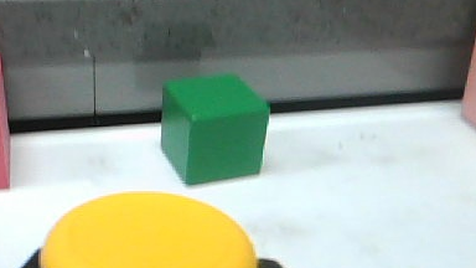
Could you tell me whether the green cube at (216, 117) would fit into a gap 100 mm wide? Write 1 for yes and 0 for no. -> 1
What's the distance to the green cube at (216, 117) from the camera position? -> 0.334 m.
